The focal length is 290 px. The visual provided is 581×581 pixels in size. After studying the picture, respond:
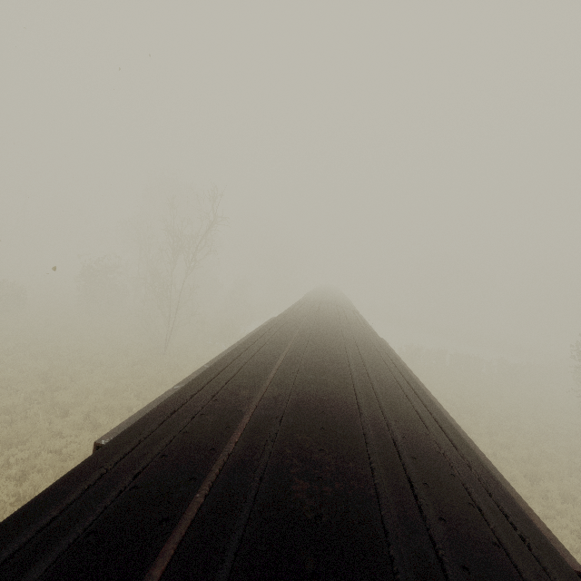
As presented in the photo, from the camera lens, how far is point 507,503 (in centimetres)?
245

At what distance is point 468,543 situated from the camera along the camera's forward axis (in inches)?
71.8

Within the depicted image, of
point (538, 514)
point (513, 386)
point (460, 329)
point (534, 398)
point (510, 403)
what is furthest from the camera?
point (460, 329)

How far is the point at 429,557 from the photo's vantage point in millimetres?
1625

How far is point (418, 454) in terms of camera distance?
8.89 feet

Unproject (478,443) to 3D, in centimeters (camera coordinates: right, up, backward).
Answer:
(883, -717, -1362)

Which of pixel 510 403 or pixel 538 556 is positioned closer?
pixel 538 556

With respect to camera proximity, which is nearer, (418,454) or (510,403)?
(418,454)

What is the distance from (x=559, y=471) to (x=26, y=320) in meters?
32.0

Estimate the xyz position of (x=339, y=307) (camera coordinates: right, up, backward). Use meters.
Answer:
(2.44, -0.84, -14.61)

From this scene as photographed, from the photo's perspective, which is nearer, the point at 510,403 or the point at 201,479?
the point at 201,479

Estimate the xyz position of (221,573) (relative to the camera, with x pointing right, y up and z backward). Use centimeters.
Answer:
(-31, -127, -131)

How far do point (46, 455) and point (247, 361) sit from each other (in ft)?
28.9

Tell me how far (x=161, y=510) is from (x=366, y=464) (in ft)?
4.90

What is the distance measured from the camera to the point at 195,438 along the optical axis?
7.95ft

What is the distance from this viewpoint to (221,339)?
80.2ft

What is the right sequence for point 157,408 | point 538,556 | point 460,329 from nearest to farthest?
point 538,556 < point 157,408 < point 460,329

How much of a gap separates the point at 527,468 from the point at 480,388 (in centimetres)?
1138

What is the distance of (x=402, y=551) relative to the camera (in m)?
1.61

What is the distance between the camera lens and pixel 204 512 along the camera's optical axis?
5.49 feet
